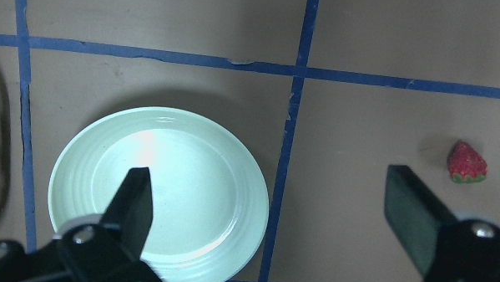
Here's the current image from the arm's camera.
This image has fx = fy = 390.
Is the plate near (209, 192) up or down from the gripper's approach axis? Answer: down
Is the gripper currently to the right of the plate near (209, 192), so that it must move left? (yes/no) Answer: yes
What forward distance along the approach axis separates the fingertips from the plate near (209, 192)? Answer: approx. 0.189 m
